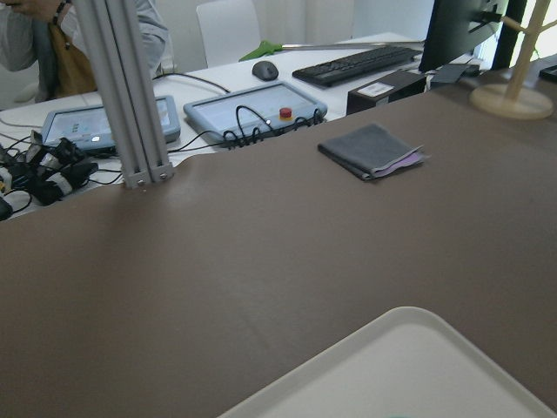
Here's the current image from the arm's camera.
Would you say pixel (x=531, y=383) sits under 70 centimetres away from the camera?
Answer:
yes
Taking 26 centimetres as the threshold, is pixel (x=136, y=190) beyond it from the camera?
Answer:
yes
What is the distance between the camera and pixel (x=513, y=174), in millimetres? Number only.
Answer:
591
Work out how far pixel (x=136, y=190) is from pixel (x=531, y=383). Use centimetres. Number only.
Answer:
50
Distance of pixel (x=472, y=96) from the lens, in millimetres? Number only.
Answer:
812
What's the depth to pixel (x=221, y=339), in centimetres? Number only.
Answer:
38
